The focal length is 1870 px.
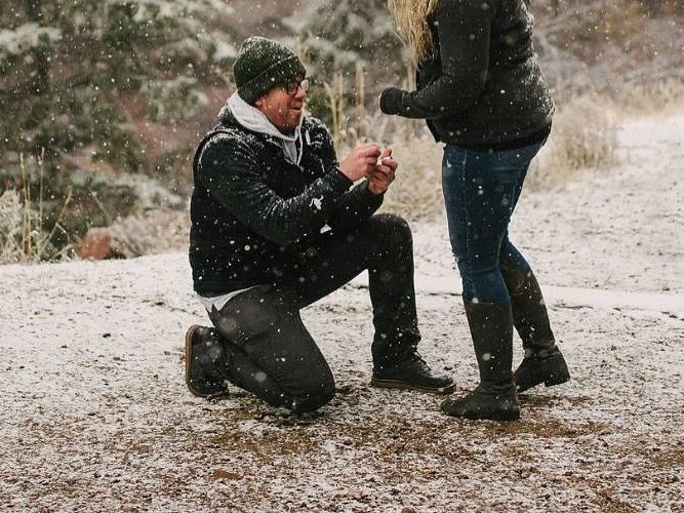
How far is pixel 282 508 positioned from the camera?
5234 millimetres

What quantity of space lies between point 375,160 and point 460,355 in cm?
211

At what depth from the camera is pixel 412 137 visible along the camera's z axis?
16.5m

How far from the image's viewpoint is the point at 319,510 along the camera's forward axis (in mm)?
5195

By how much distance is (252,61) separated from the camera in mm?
6815

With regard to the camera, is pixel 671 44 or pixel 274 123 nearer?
pixel 274 123

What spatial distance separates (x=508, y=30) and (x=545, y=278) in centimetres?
587

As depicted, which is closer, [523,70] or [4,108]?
[523,70]

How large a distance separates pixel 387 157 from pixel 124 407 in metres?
1.38

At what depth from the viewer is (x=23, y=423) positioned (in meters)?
6.68

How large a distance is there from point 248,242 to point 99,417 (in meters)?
0.88

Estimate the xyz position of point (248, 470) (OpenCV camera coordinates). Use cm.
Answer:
(-29, 66, 577)

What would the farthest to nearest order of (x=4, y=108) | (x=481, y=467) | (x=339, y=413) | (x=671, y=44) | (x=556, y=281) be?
(x=671, y=44), (x=4, y=108), (x=556, y=281), (x=339, y=413), (x=481, y=467)

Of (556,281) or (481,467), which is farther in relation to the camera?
(556,281)

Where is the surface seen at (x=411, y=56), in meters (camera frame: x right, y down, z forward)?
(0.23, -0.66, 6.24)

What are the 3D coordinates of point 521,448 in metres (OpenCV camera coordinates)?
(0.58, 0.62, 6.02)

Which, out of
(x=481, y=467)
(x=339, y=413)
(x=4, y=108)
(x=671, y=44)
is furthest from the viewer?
(x=671, y=44)

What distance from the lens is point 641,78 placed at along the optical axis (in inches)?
1189

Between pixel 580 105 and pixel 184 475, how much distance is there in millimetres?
14516

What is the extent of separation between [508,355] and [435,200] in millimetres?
8769

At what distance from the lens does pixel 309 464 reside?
5.87 metres

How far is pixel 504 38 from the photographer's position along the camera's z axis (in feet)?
19.4

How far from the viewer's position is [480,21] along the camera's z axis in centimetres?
566
